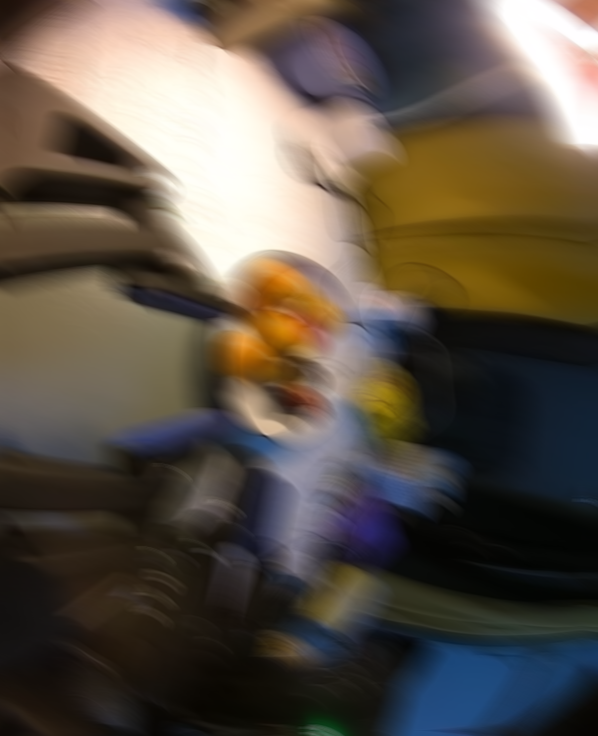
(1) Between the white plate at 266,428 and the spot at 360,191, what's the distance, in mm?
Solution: 355 mm
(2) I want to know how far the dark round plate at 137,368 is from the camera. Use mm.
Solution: 177 mm
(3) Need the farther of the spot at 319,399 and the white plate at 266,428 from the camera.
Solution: The spot at 319,399
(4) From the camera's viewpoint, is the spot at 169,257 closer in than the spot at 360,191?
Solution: Yes
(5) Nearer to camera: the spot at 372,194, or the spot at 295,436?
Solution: The spot at 295,436
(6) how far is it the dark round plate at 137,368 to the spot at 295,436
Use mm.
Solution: 165 mm
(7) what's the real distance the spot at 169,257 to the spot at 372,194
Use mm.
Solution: 381 mm
